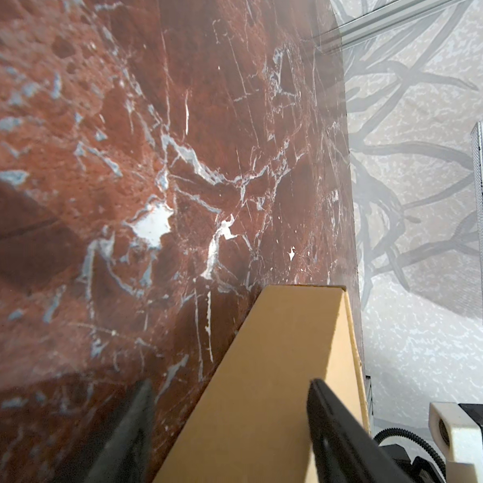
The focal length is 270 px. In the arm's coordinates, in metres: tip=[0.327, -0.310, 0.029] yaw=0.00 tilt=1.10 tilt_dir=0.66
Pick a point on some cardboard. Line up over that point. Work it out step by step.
Cardboard: pixel (244, 438)
Spot straight below the gripper: (169, 381)
Gap right in the picture ≈ 0.009 m
Gap up in the picture ≈ -0.016 m
Picture right, in the arm's axes = (cos(yaw), sin(yaw)) = (cos(0.00), sin(0.00)) = (1.000, 0.000)
Picture up, in the arm's axes = (-sin(yaw), cos(yaw)) = (0.000, 1.000)
Move = gap right · picture right + gap up · picture up = 0.009 · (1.000, 0.000) + (-0.016) · (0.000, 1.000) = (0.009, -0.016) m
Goal = tip + move = (0.327, -0.310) + (0.009, -0.016) = (0.336, -0.326) m
Distance to move = √(0.009² + (-0.016)²) = 0.018 m
Lined up to begin with (within 0.02 m)? 0.018 < 0.02, so yes
